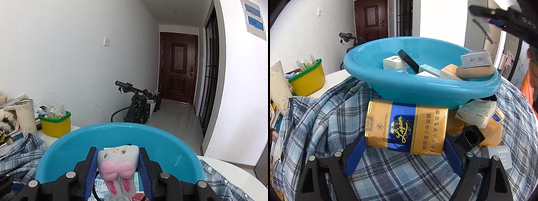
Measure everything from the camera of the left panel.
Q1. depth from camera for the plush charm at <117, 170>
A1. Approximately 106 mm.

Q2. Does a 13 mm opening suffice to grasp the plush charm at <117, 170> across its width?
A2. No.

